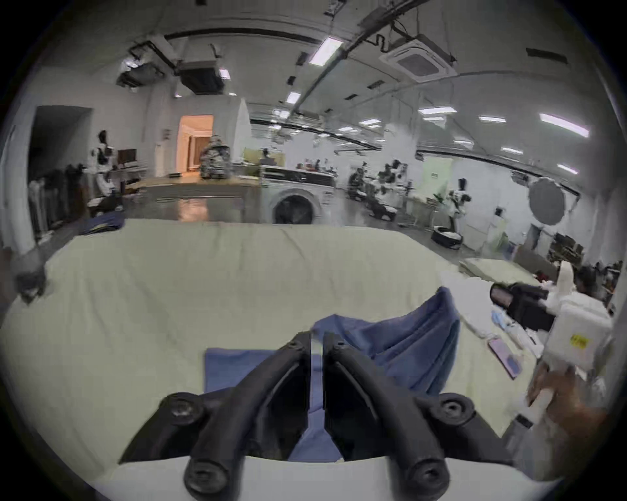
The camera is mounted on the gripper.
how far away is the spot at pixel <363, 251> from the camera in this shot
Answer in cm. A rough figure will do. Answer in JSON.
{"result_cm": 78}
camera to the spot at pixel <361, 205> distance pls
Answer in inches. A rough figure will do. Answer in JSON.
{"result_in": 233}
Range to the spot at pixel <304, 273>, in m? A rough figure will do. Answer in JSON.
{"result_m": 0.56}
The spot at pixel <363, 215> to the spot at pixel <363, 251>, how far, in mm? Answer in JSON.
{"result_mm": 4088}
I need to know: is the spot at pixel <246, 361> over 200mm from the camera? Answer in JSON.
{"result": true}
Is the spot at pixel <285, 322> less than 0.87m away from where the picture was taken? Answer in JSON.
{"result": true}
